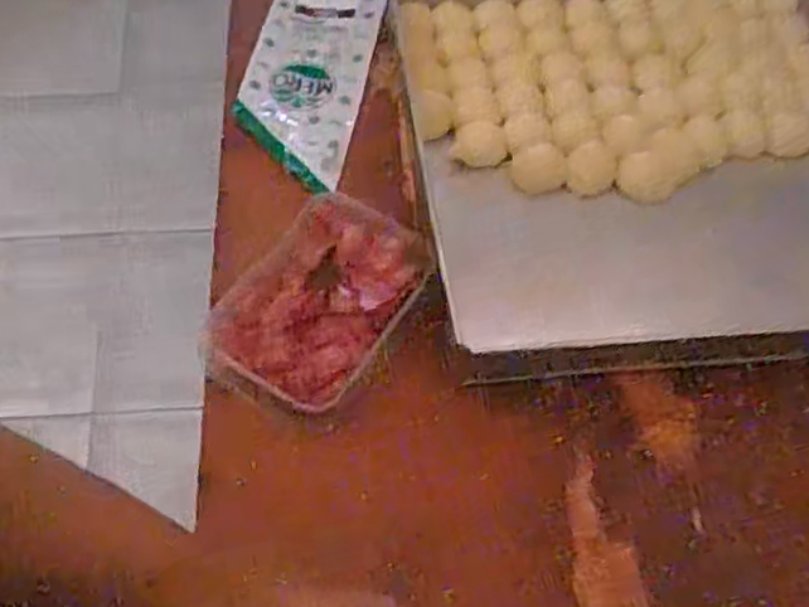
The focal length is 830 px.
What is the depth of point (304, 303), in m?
0.62
